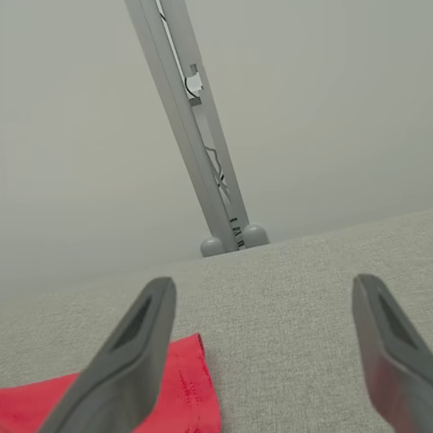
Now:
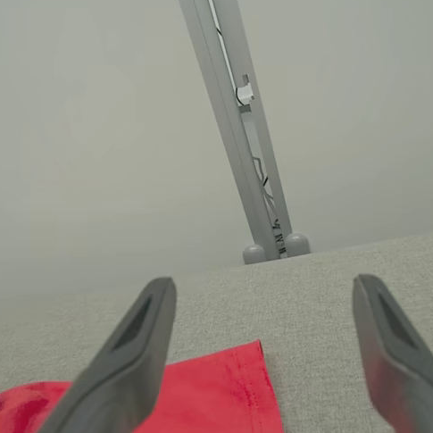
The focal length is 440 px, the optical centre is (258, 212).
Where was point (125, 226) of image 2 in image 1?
[77, 222]
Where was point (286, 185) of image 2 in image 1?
[240, 175]
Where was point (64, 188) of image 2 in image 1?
[10, 185]
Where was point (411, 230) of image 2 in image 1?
[366, 218]
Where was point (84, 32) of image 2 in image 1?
[22, 21]
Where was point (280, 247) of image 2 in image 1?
[239, 240]
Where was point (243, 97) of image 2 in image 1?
[193, 89]
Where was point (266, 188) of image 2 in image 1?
[221, 179]
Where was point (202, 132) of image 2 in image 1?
[152, 124]
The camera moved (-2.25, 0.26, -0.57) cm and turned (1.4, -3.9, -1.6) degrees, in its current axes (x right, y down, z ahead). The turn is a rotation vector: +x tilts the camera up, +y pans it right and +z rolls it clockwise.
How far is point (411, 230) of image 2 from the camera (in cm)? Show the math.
Match in image 1: (366, 218)
Lens distortion: small
With the camera's turn undone = (366, 218) rotated by (-1.4, 3.9, 1.6) degrees = (398, 232)
Disparity in x = 398 - 411 = -13 px
Pixels from centre = 398 - 258 = 140 px
Depth = (focal length * move right - pixels from centre * move ahead) / disparity = (440 * (-2.25) - 140 * (-0.57)) / (-13) = (-990 - (-79.8)) / (-13) = -910.2 / (-13) = 70.0 cm
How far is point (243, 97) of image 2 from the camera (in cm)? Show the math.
Match in image 1: (193, 89)
Lens distortion: small
With the camera's turn undone = (193, 89) rotated by (-1.4, 3.9, 1.6) degrees = (227, 100)
Disparity in x = 227 - 243 = -16 px
Pixels from centre = 227 - 258 = -31 px
Depth = (focal length * move right - pixels from centre * move ahead) / disparity = (440 * (-2.25) - (-31) * (-0.57)) / (-16) = (-990 - 17.67) / (-16) = -1007.67 / (-16) = 63.0 cm
